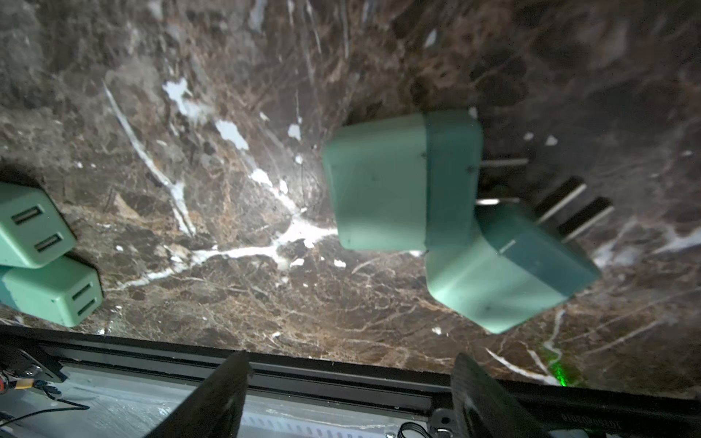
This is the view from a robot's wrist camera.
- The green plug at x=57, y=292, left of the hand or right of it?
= left
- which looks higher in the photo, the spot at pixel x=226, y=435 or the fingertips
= the fingertips
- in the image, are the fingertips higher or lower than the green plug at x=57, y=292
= lower
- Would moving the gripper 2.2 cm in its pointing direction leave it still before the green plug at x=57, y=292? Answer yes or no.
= yes
